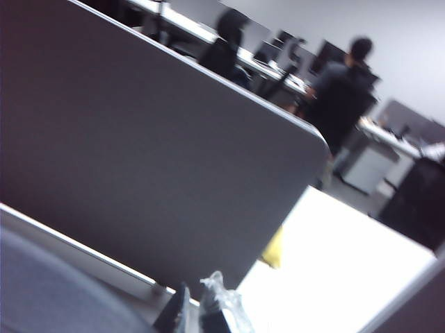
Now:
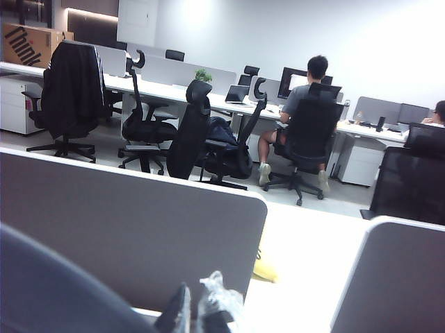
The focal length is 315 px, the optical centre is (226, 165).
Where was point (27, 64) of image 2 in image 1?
out of view
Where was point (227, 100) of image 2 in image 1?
[254, 58]
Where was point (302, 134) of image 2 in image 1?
[322, 117]
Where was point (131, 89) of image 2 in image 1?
[155, 13]
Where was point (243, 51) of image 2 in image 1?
[286, 12]
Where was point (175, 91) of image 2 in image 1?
[200, 30]
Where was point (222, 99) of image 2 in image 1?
[250, 55]
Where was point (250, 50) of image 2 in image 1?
[294, 13]
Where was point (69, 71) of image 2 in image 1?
out of view
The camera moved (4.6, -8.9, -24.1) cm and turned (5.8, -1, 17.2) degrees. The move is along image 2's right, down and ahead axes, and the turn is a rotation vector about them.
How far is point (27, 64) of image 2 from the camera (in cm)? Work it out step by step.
In image 1: out of view, so can't triangulate
Depth by eye ≈ 371.6 cm
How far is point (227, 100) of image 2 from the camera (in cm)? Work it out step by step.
In image 1: (254, 58)
Lens distortion: small
Corrected for the turn = (254, 58) rotated by (-5.8, 1, -17.2) degrees = (231, 88)
Shift in y = 88 − 100 = -12 px
Pixels from centre = 88 − 165 = -77 px
Depth = (focal length × move down − pixels from centre × move ahead) ÷ shift = (315 × (-8.9) − (-77) × (-24.1)) ÷ (-12) = (-2803.5 − 1855.7) ÷ (-12) = -4659.2 ÷ (-12) = 388.3 cm
